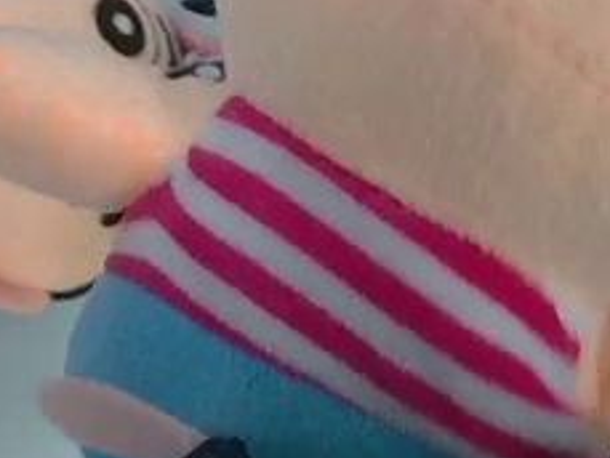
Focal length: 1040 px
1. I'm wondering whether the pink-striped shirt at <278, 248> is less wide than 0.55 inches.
No
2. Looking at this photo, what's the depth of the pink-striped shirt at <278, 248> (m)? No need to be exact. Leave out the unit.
0.14
